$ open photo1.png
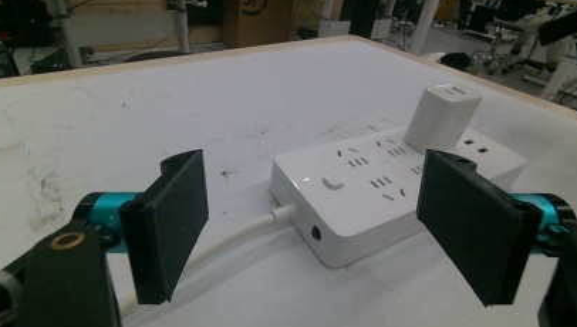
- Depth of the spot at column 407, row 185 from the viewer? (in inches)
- About 8.6 inches.
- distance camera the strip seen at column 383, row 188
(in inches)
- About 8.3 inches.
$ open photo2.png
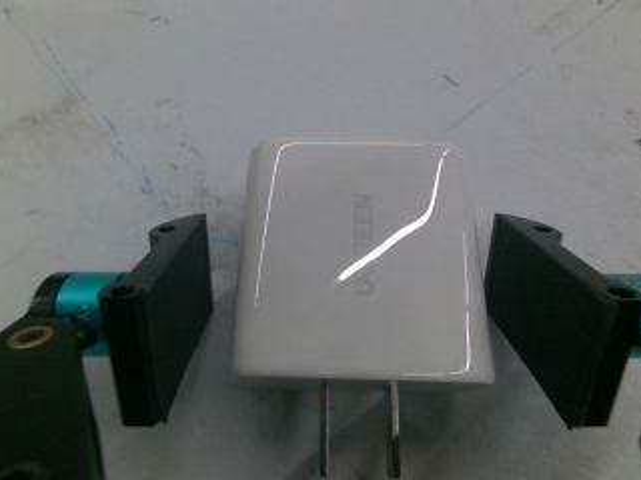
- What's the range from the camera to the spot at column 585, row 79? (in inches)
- About 5.3 inches.
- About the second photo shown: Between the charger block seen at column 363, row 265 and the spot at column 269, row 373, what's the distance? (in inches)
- About 1.0 inches.
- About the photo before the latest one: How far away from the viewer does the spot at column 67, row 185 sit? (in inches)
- About 8.6 inches.
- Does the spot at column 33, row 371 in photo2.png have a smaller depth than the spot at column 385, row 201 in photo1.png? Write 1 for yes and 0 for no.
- 1
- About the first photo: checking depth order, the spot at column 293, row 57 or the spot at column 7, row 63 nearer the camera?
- The spot at column 293, row 57.
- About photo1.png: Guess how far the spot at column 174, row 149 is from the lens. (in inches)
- About 10.6 inches.
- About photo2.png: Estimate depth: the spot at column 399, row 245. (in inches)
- About 3.3 inches.
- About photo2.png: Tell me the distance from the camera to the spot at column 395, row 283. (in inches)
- About 3.2 inches.
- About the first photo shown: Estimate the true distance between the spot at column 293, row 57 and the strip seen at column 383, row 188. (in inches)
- About 14.4 inches.
